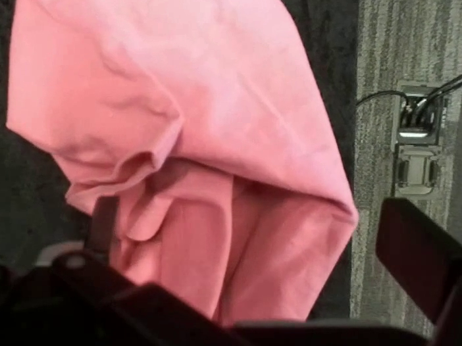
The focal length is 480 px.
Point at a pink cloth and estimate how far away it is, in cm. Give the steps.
Pixel: (172, 52)
Endpoints: (58, 166), (316, 85)
Apparent size = √((316 - 58)² + (166 - 85)²) = 270 px
Physical size ≈ 13.1 cm
Distance from the camera = focal length · physical size / apparent size = 480 · 13.1 / 270 = 23.3 cm
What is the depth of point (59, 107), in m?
0.22
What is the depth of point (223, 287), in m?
0.24
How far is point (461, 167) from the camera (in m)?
1.19
